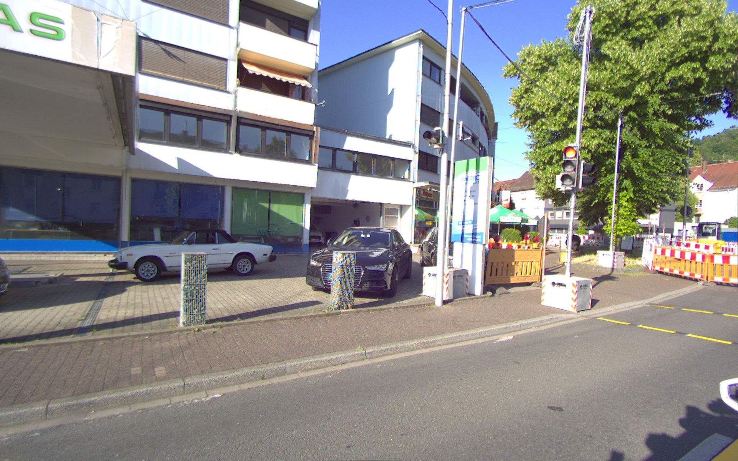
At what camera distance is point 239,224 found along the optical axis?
54.8 ft

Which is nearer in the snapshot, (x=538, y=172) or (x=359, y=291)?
(x=359, y=291)

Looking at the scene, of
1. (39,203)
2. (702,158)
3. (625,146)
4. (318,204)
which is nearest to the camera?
(39,203)

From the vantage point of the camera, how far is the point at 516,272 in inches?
408

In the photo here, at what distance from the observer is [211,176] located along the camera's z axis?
15.9 metres

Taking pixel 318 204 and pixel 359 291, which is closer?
pixel 359 291

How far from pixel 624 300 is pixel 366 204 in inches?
654

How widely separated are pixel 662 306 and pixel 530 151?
10.3 metres

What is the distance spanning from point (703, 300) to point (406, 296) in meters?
7.30

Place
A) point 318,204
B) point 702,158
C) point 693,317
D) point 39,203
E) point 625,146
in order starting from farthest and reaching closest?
point 702,158
point 318,204
point 625,146
point 39,203
point 693,317

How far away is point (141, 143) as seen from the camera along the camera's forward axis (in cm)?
1393

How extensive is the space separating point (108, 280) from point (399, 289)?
22.8ft

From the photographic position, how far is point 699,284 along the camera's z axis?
39.7ft

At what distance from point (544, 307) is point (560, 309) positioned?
0.31 m

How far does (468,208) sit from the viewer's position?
8.77 meters

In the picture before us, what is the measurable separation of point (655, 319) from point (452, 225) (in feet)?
14.0

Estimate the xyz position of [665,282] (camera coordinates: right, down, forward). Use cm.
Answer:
(934, 150, 1203)

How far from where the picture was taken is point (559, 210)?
213 feet

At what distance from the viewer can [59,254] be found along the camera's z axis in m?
12.9

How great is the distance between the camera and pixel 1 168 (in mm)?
12569

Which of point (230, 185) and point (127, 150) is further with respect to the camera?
point (230, 185)

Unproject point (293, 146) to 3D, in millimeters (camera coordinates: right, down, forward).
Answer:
(-4028, -4260, 19447)

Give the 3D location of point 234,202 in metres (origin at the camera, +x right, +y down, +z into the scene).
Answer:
(-6.00, -1.31, 16.56)
